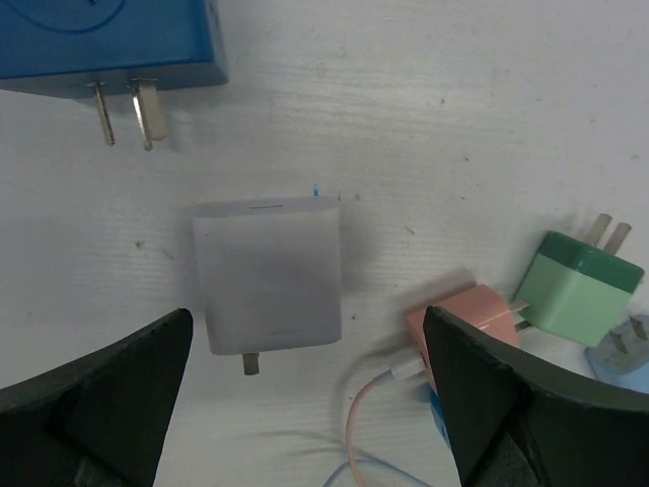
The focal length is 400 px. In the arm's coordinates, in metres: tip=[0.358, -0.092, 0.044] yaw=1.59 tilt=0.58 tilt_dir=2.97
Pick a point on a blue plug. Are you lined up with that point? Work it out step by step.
Blue plug: at (102, 42)
Spot straight below the gripper: (308, 307)
Gap right in the image ~ -0.052 m
Gap up in the image ~ 0.085 m
Image right, in the arm's axes = (cos(yaw), sin(yaw)) = (cos(1.59), sin(1.59)) = (-0.019, 1.000)
Image up, in the arm's axes = (-sin(yaw), cos(yaw)) = (-1.000, -0.019)
Move = gap right * image right + gap up * image up = -0.052 * (-0.019, 1.000) + 0.085 * (-1.000, -0.019) = (-0.084, -0.054) m
Target = tip + move = (0.358, -0.092) + (-0.084, -0.054) = (0.274, -0.146) m
Length of the move = sqrt((-0.084)**2 + (-0.054)**2) = 0.100 m
Lined up (within 0.02 m)? 0.100 >= 0.02, so no
